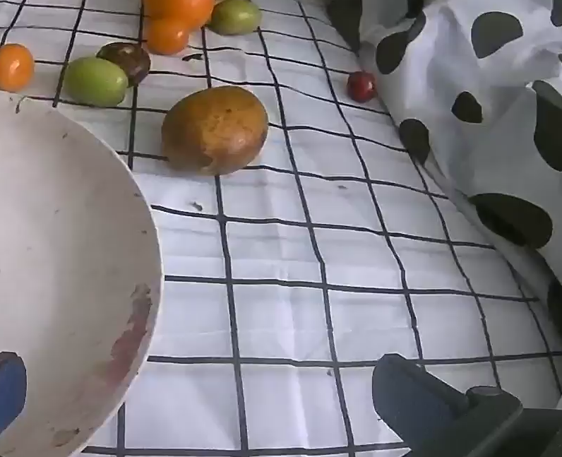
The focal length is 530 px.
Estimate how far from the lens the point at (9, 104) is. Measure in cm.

22.4 cm

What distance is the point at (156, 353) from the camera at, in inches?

8.0 in

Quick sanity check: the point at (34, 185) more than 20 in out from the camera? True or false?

false

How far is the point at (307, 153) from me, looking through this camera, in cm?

31.6 cm

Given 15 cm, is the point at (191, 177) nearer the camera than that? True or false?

false

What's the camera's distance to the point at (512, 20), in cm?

37.0 cm

